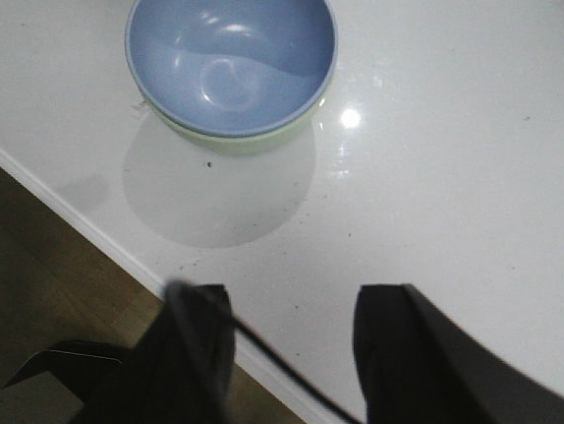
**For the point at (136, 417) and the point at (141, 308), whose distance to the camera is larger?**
point at (141, 308)

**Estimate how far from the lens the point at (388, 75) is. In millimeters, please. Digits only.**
385

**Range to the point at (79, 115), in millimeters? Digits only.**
368

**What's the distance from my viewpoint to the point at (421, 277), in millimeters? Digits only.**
325

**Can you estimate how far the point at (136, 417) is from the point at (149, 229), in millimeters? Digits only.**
270

